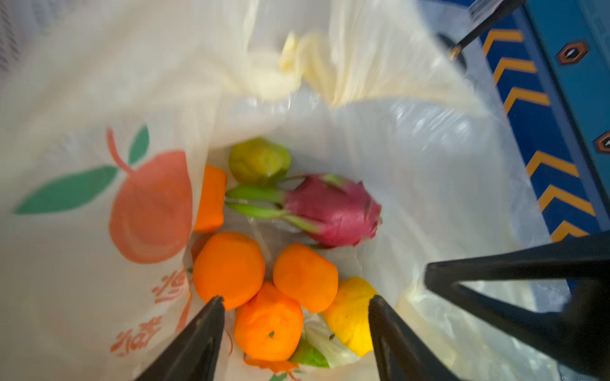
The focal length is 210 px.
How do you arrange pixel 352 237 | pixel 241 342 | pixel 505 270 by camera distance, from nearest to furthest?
pixel 505 270, pixel 241 342, pixel 352 237

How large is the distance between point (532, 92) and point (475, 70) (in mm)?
159

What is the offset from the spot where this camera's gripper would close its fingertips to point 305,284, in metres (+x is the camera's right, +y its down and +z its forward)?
(0.007, 0.049, 0.138)

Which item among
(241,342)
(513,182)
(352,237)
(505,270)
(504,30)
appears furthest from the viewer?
(504,30)

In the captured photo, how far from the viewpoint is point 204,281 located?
206 mm

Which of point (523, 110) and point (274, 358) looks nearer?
point (274, 358)

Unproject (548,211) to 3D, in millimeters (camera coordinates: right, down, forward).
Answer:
(627, 58, 535)

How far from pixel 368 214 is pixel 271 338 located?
0.156 metres

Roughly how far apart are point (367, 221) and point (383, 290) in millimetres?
145

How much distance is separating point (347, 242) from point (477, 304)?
14.3 centimetres

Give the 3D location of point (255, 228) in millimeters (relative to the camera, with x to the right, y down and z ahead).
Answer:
(-56, 50, 276)

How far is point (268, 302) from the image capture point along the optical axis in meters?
0.224

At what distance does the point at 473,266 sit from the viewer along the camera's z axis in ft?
0.370

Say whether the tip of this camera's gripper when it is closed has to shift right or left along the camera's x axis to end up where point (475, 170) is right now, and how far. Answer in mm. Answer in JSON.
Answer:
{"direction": "right", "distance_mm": 372}

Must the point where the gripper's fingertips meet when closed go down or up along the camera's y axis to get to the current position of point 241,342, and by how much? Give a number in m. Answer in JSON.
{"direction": "down", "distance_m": 0.093}

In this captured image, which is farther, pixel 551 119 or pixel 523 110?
pixel 523 110

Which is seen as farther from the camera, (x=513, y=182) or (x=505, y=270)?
(x=513, y=182)

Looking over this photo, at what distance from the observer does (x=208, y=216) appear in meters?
0.214

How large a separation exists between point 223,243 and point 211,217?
2.8cm

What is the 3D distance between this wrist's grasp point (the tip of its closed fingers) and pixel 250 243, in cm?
14.7

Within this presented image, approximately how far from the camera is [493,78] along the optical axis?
1.782ft

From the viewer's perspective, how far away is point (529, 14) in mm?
525

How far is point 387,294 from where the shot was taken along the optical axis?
1.059 ft

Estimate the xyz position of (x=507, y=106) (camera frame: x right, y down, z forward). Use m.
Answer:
(0.570, -0.206, 0.582)

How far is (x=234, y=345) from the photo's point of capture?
0.237 m

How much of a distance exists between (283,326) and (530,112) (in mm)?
755

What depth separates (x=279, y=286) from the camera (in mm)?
239
